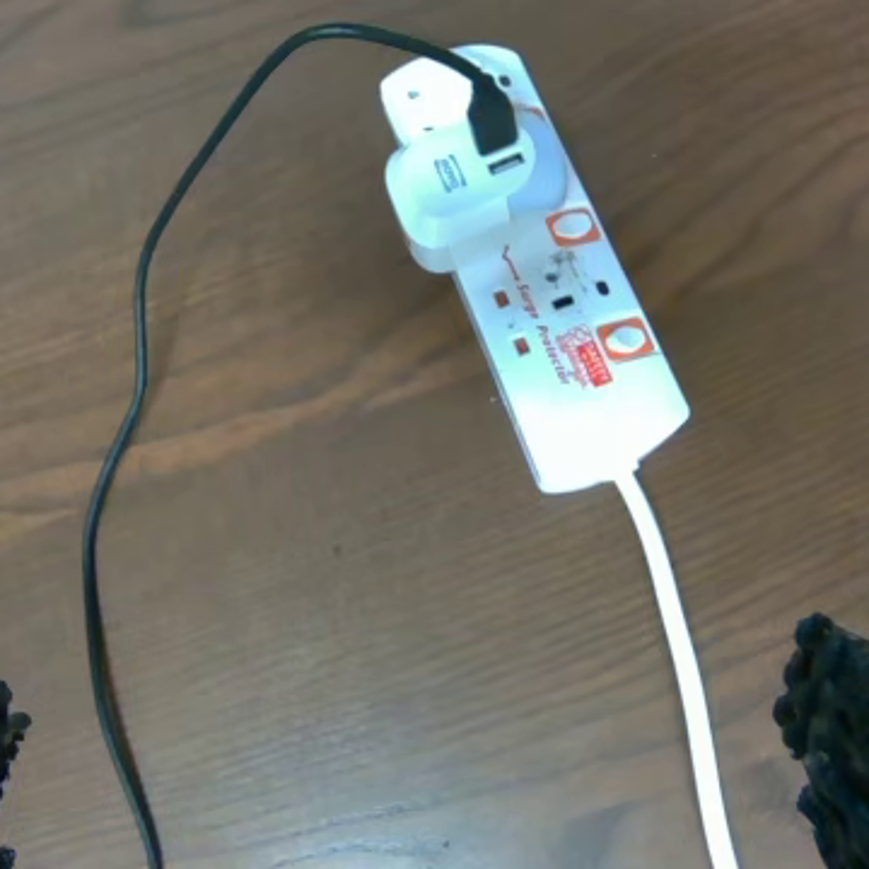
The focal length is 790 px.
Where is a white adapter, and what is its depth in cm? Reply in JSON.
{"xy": [498, 216], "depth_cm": 30.5}
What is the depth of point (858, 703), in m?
0.079
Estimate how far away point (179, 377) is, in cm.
36.7
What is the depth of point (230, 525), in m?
0.345
